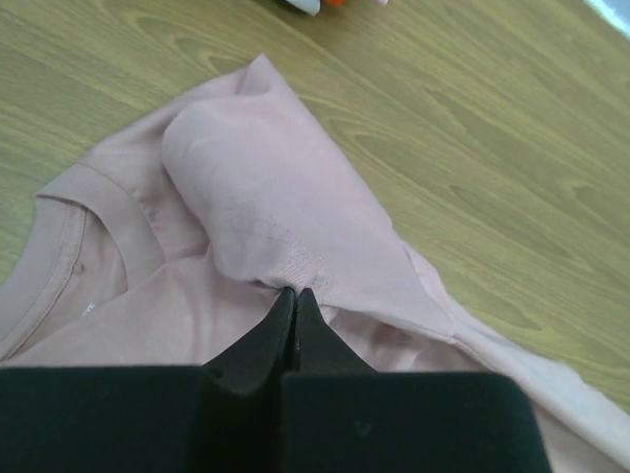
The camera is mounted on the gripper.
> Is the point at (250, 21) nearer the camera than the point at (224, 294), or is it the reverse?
point at (224, 294)
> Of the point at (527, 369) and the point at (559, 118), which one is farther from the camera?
point at (559, 118)
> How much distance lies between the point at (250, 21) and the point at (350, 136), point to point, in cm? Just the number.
11
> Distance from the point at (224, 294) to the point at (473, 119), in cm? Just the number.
27
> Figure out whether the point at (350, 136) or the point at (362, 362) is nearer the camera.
point at (362, 362)
